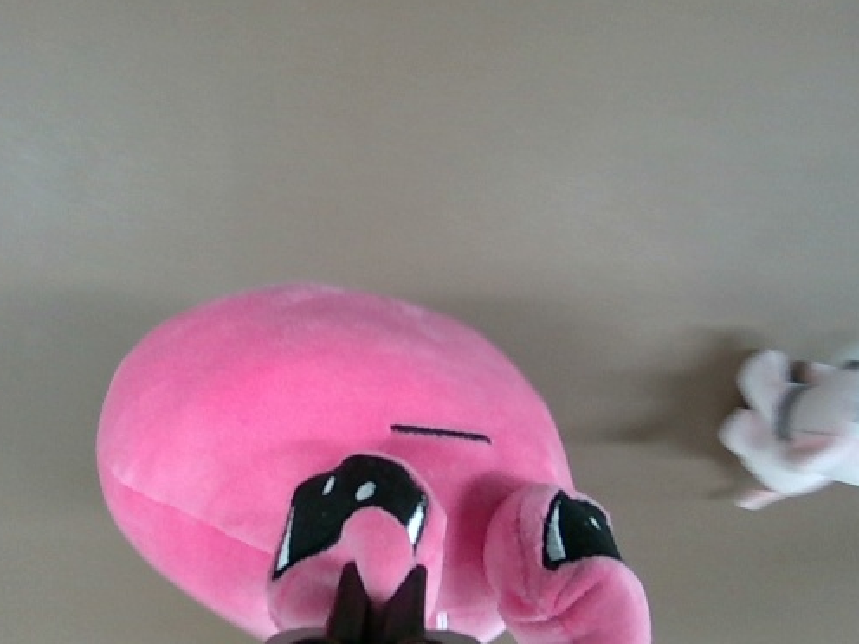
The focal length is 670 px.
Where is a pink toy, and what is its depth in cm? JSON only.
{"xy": [293, 431], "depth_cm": 20.2}
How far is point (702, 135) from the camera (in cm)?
54.3
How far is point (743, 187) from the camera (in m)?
0.559
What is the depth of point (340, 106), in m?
0.492
